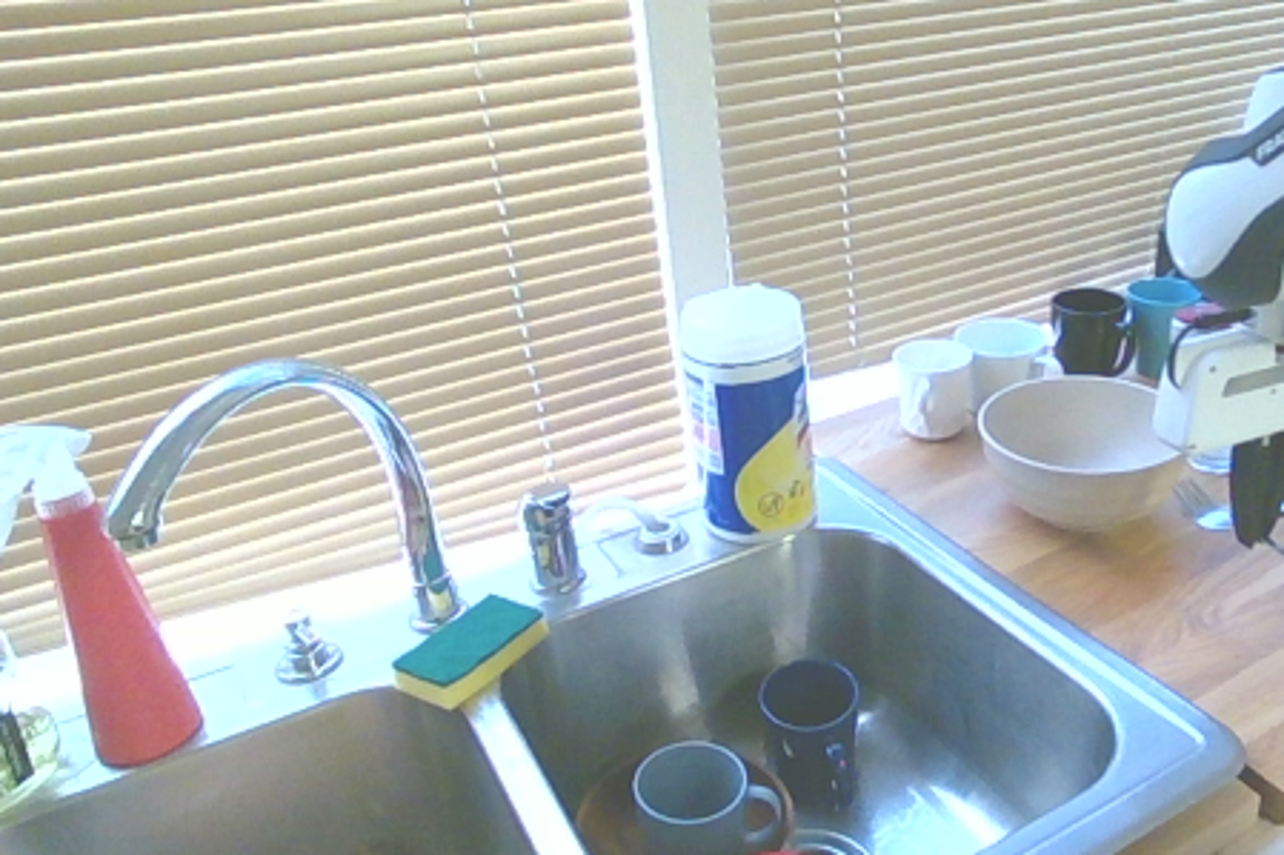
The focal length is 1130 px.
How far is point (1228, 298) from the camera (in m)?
0.65
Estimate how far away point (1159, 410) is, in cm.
78.2
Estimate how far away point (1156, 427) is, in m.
0.79
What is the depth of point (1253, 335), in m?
0.77
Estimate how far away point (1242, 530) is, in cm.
85.8
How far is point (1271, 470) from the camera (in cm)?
82.6
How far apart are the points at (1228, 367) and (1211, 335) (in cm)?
2.4
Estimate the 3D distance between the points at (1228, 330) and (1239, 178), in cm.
18.1
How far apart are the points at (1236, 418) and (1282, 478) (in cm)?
8.8
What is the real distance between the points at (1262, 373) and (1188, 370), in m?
0.07
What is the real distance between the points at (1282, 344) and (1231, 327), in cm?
3.8
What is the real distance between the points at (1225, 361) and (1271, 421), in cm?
7.4
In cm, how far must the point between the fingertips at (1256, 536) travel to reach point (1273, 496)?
4.0
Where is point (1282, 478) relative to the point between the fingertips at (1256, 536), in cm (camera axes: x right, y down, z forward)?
0.9, -4.6, -2.5
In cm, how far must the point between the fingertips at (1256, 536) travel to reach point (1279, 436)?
8.8
